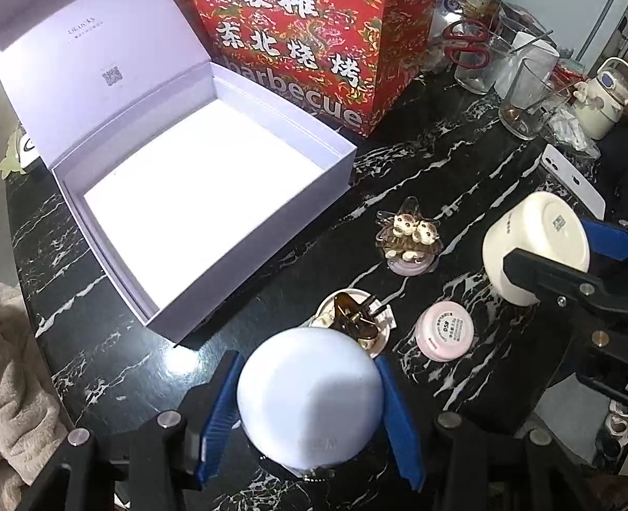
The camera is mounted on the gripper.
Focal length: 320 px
Q: Camera distance of pixel (304,100)? Use metres. Digits only.
A: 0.355
Q: How far from the camera would you say pixel (440,440) is? Use metres. Digits only.
A: 0.068
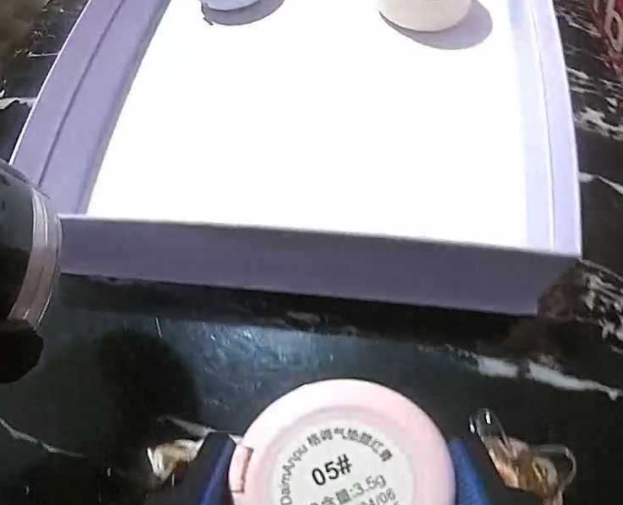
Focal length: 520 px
Q: Camera distance of pixel (609,326)? Use metres. Digits only.
A: 0.195
Q: How far from the camera would you say pixel (600,17) is? Use metres. Digits only.
A: 0.247
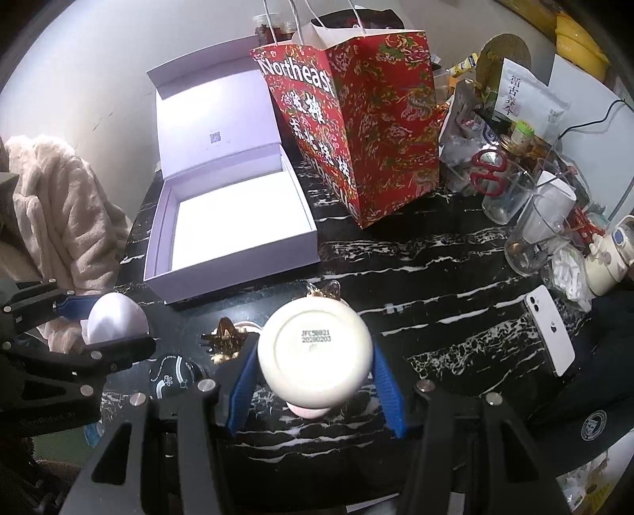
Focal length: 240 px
Q: Camera distance of pixel (479,406)? Use metres. Digits only.
A: 0.060
Q: How far from the camera would you say pixel (365,144) is? Use metres. Digits only.
A: 0.240
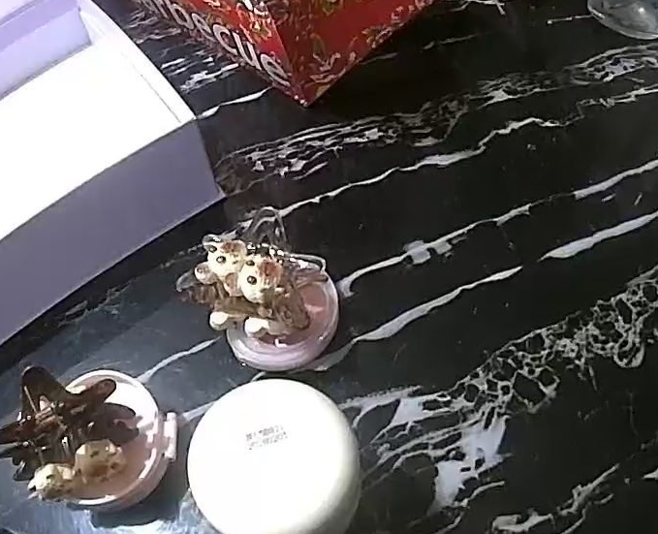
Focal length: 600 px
Q: Camera distance of pixel (345,391)? Use metres. Digits only.
A: 0.252
Q: How far from the camera would you say pixel (643,225) is? Use metres. Digits only.
A: 0.296
